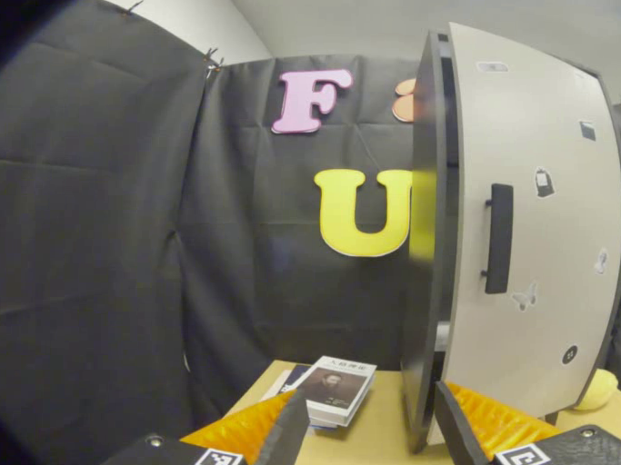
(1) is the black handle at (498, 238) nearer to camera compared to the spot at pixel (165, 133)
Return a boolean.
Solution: True
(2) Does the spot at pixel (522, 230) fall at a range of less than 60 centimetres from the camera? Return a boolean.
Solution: True
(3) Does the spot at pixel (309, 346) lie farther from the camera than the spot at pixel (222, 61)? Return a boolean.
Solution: False
